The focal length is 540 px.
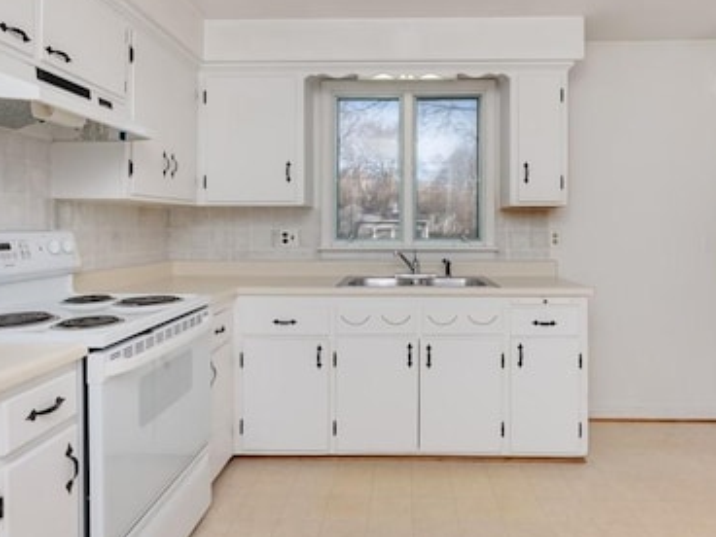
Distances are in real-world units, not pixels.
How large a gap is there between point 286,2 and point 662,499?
3017 mm

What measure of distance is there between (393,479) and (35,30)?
2.35 metres

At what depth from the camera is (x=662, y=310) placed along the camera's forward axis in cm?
335

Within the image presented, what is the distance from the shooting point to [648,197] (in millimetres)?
3325

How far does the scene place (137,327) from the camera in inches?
70.3

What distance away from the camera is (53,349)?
146 centimetres

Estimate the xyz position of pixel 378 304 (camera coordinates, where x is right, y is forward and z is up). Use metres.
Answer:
(0.12, 2.80, -0.18)

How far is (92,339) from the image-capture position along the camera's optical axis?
1.58m

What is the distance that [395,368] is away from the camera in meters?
2.83

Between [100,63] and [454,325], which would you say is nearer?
[100,63]

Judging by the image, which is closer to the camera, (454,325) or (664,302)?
(454,325)

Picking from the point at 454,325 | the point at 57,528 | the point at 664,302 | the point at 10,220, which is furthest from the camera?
the point at 664,302

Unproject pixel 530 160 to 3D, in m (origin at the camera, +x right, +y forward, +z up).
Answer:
(0.99, 3.01, 0.62)

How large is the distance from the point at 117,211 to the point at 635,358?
3.18 meters

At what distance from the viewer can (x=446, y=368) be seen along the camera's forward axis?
110 inches

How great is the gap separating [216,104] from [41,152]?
108 cm

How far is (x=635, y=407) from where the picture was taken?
3.39 m

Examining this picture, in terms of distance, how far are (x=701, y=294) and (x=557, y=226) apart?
1.01 meters

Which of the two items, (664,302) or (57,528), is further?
(664,302)

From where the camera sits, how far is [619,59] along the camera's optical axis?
3.27 meters

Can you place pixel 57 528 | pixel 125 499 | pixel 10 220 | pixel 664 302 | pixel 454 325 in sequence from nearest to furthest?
1. pixel 57 528
2. pixel 125 499
3. pixel 10 220
4. pixel 454 325
5. pixel 664 302

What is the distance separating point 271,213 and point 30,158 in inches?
56.7

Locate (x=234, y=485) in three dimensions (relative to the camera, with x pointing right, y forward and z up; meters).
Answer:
(-0.57, 2.69, -1.01)
